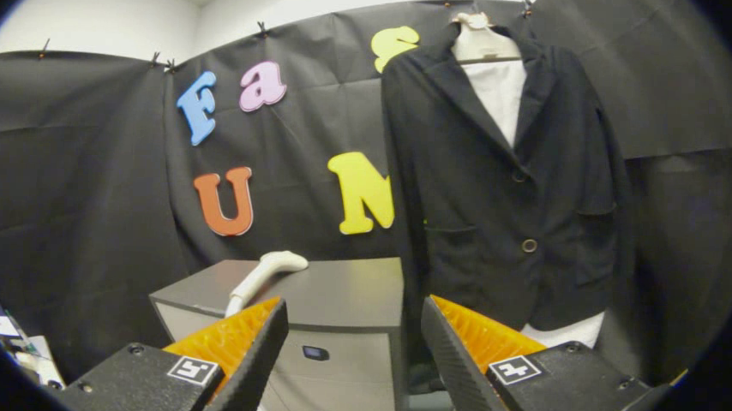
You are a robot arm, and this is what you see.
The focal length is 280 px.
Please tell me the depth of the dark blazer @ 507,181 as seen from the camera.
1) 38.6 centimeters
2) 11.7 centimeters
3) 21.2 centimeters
1

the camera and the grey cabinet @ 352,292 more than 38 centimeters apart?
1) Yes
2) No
1

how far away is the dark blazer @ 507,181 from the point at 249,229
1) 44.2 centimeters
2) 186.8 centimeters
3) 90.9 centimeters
3

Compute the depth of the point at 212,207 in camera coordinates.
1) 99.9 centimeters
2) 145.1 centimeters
1

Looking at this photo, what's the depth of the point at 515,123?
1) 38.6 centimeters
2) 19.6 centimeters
1

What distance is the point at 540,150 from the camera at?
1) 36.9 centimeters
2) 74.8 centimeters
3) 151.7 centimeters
1

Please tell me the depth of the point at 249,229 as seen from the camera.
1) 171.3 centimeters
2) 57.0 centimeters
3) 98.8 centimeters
3

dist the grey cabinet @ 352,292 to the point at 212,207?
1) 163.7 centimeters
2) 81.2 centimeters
2

